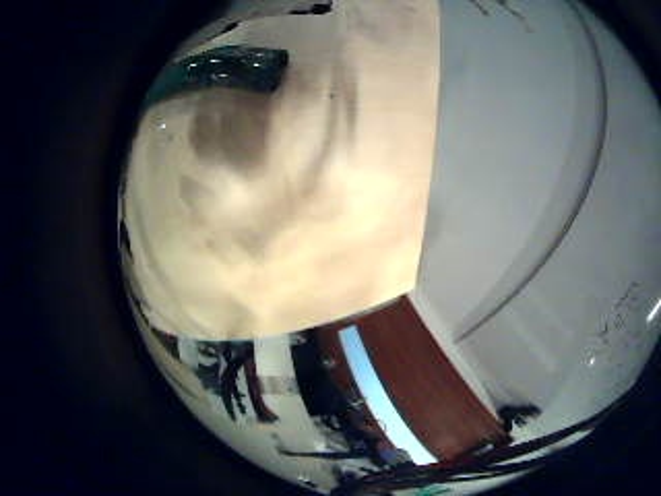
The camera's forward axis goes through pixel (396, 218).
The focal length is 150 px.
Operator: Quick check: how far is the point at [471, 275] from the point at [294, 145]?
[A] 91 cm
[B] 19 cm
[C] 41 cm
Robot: [A]
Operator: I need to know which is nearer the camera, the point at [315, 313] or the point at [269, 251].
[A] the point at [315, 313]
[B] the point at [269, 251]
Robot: [B]
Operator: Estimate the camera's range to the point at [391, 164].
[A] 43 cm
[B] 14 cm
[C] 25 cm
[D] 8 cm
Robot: [B]
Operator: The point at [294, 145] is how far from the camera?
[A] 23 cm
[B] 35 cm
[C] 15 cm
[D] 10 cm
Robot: [D]
